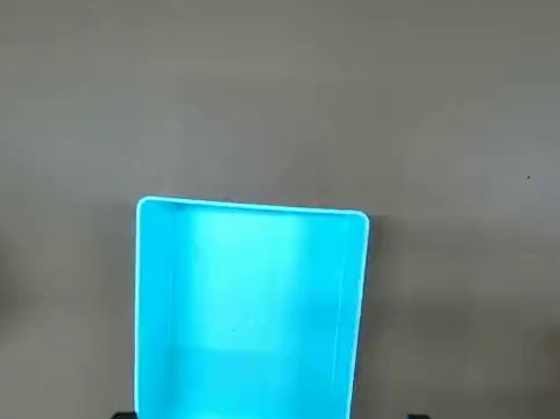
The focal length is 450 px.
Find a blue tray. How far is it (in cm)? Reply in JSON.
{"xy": [248, 289], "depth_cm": 58.7}
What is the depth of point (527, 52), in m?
0.54
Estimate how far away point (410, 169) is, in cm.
56.3
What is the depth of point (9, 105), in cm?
54.5
